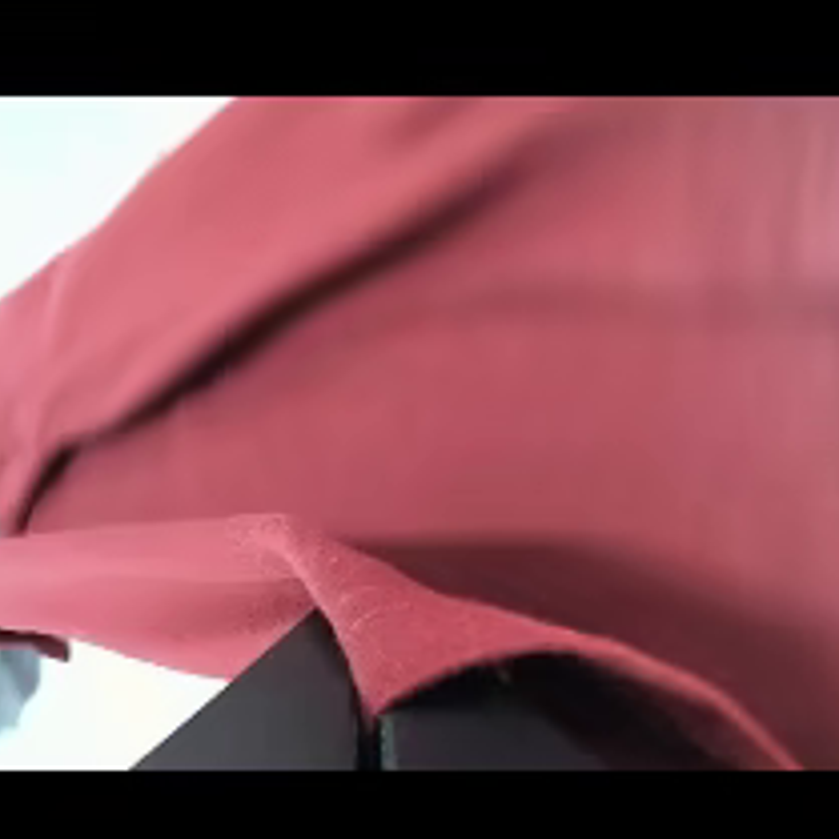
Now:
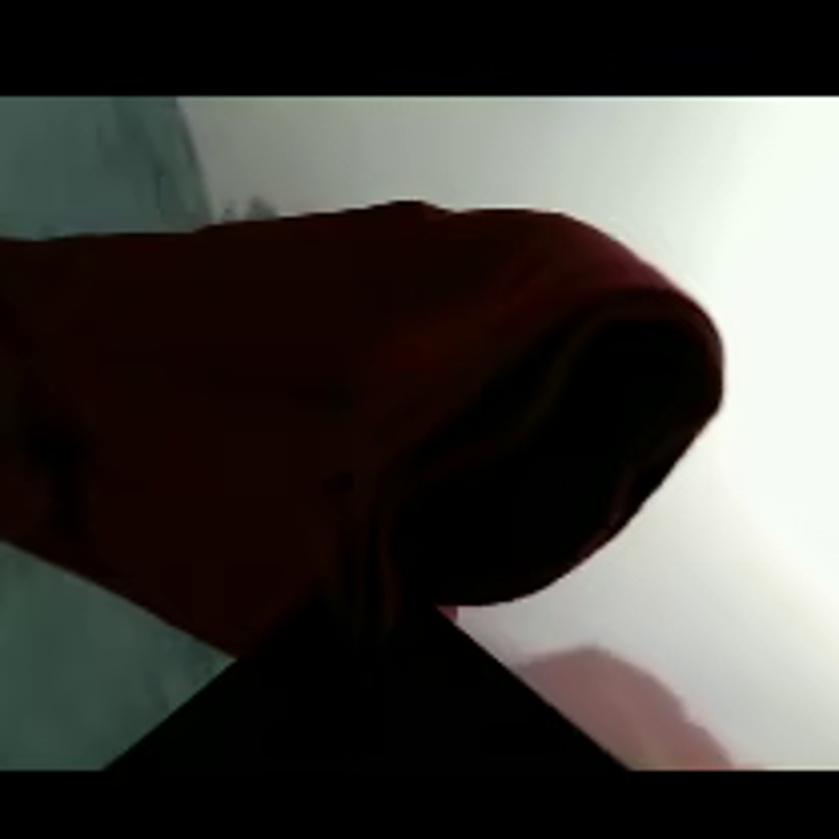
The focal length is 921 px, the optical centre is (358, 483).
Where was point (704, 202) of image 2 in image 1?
out of view
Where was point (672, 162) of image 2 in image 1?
out of view
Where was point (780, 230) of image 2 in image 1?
out of view
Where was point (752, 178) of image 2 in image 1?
out of view
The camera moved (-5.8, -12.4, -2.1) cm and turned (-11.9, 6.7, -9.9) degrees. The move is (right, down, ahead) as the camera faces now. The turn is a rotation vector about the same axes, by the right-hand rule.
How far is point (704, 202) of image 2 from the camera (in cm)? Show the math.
Same point in image 1: out of view, so can't triangulate
Depth ≈ 27.7 cm
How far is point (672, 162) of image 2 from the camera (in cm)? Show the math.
Same point in image 1: out of view, so can't triangulate
Depth ≈ 28.3 cm
